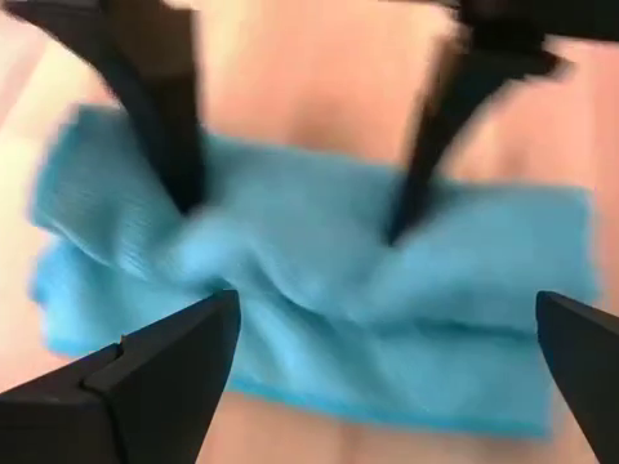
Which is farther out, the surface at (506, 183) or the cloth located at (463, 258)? The surface at (506, 183)
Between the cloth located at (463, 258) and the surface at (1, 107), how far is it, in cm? 20.7 centimetres
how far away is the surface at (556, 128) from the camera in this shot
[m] 0.181 metres
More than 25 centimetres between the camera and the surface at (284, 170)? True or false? False
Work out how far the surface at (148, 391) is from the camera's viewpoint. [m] 0.070 metres
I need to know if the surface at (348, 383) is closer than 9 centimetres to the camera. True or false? False
